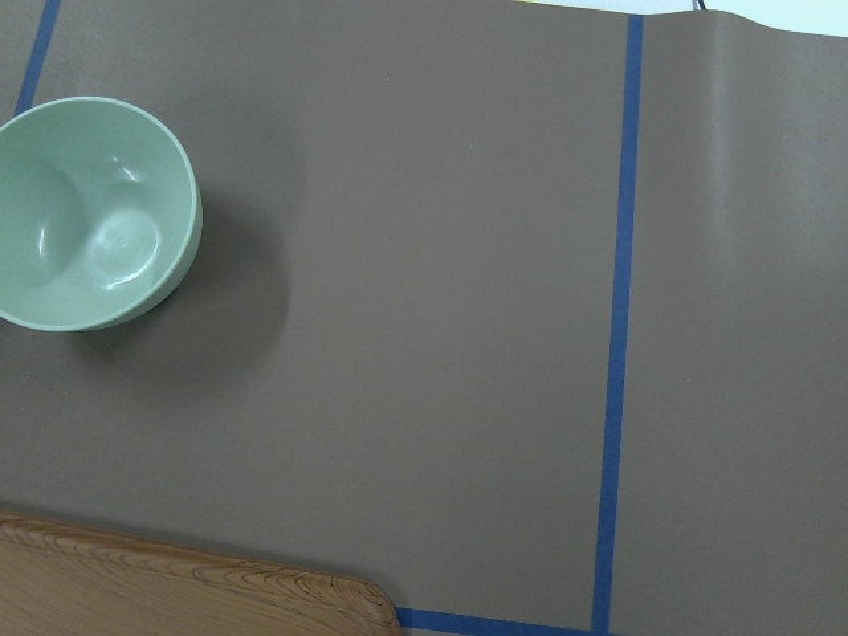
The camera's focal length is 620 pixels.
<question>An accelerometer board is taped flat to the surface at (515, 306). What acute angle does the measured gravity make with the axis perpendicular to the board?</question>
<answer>0 deg.</answer>
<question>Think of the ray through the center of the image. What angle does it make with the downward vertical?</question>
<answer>13 deg.</answer>
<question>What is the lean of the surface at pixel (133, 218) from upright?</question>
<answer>80 deg.</answer>
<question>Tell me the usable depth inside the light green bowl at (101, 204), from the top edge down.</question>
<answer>2.0 inches.</answer>
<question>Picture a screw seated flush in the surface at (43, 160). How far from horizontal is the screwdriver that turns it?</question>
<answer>32 deg.</answer>
